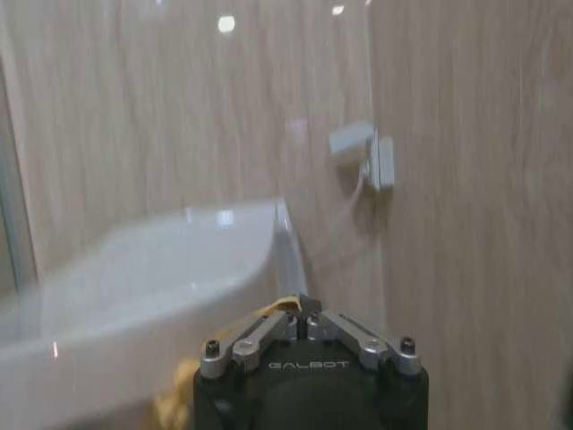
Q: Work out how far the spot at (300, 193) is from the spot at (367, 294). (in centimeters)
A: 29.1
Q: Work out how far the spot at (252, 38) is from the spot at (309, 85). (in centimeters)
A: 17.6
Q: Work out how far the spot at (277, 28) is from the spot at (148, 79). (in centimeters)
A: 36.5
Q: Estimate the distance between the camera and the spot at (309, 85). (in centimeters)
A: 78.2
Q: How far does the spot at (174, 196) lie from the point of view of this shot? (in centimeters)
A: 81.0
